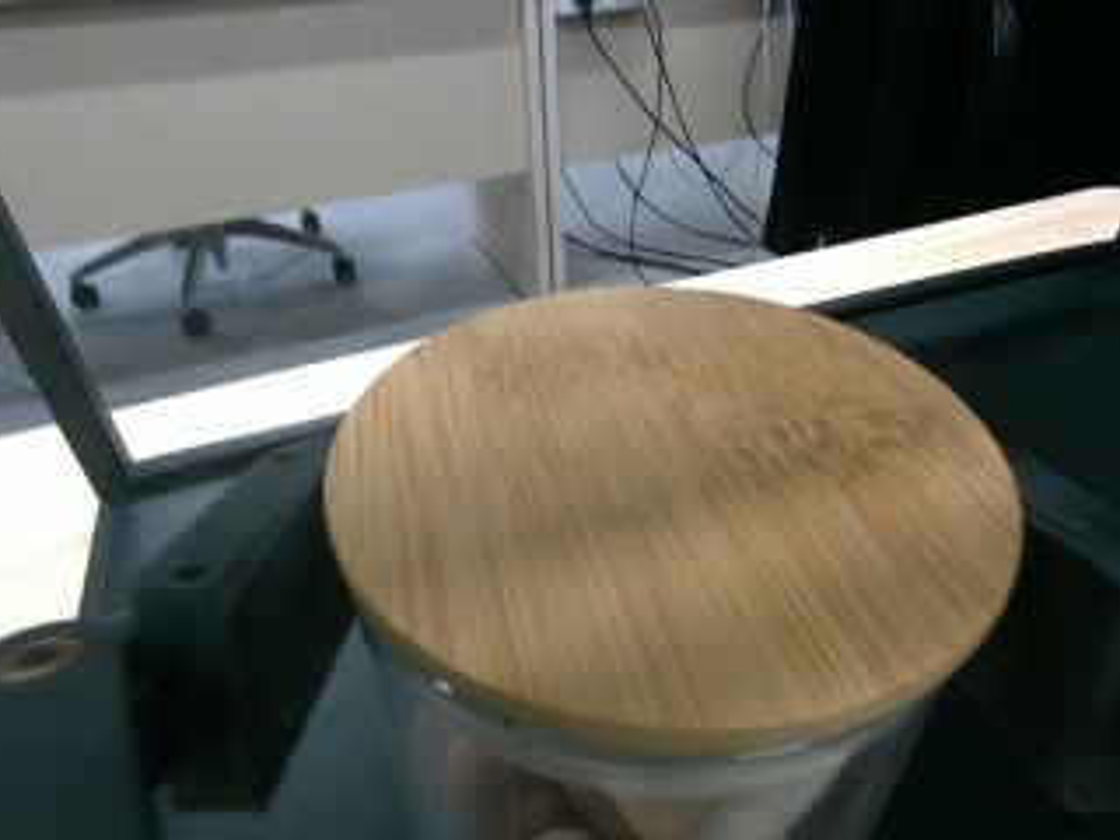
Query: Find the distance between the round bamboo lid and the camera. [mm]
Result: 59 mm.
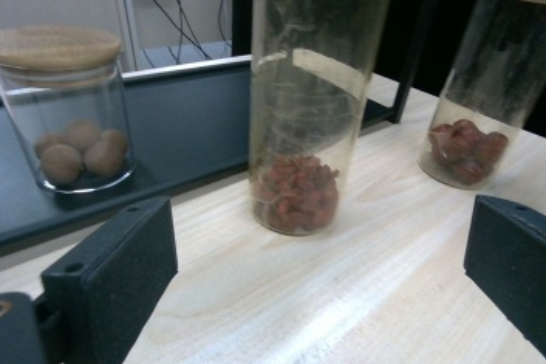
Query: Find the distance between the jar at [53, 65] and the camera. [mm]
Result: 170 mm.
